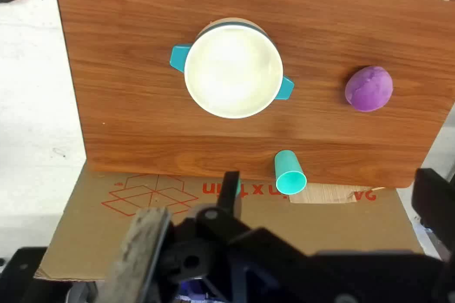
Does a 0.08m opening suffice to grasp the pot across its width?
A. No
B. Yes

A

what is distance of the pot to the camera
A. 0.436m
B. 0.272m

A

